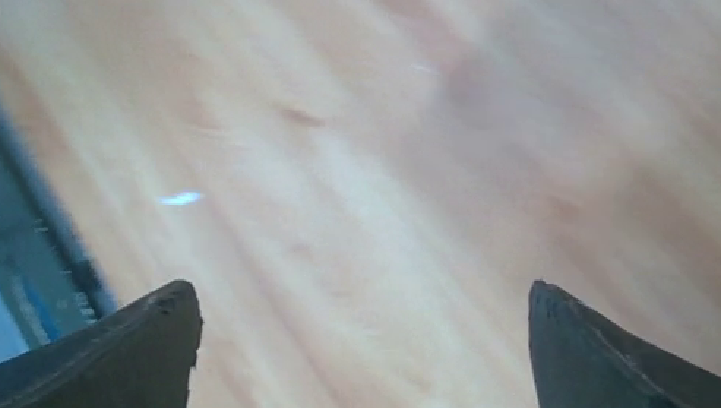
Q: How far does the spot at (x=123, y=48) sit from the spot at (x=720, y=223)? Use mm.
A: 285mm
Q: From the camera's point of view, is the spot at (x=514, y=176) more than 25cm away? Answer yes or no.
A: No
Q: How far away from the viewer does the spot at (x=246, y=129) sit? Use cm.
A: 27.3cm
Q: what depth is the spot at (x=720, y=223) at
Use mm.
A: 155mm
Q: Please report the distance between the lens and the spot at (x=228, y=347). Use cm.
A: 31.7cm
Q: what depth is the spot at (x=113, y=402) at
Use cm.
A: 10.5cm
